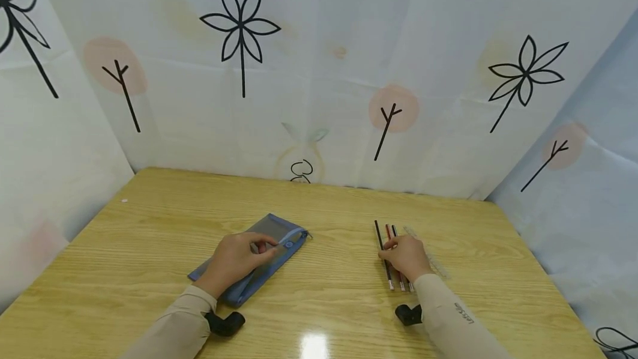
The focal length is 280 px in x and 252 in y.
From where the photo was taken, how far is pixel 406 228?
0.683 m

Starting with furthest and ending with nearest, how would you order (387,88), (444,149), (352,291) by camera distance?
(444,149), (387,88), (352,291)

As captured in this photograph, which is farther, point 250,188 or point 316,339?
point 250,188

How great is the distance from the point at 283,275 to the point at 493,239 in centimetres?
53.1

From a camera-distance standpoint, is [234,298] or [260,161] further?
[260,161]

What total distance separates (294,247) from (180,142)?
1.330 feet

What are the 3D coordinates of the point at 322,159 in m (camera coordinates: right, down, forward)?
(0.011, -0.059, 0.748)

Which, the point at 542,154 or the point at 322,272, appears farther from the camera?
the point at 542,154

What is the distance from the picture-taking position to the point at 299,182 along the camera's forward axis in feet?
2.587

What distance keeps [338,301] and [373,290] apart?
7.4 cm

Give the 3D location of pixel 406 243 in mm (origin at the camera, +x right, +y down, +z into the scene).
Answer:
(167, 137, 525)

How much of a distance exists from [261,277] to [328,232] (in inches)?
7.67

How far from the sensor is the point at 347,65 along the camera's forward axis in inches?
23.37

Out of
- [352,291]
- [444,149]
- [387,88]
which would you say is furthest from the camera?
[444,149]

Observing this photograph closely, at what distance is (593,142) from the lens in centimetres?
53.1

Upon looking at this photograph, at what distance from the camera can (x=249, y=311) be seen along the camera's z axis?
1.583ft

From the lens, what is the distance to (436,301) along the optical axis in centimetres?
40.7

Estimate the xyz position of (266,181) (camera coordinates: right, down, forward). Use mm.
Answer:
(-143, 6, 786)

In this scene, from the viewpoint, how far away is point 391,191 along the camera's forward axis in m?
0.806

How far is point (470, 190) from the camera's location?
0.783 meters

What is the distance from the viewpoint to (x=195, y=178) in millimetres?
760

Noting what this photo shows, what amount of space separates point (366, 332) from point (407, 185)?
1.491 feet

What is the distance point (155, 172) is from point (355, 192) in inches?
20.95
